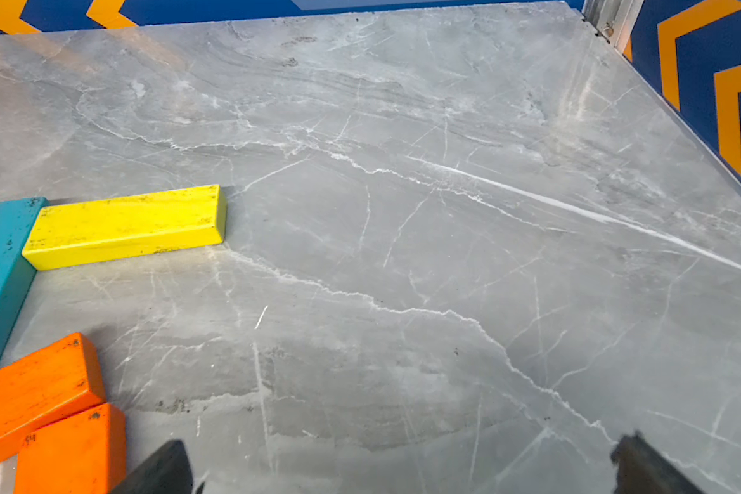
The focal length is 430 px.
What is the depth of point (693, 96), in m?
0.373
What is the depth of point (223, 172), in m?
0.262
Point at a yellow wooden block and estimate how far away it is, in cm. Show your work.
Pixel: (103, 230)
Opposite edges: (119, 198), (127, 257)
Size in the image = sqrt((127 - 119)^2 + (257 - 198)^2) = 60 px
Physical size ≈ 3.1 cm
Distance from the camera = focal length * physical size / size in the image = 430 * 3.1 / 60 = 22.2 cm
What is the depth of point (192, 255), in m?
0.223
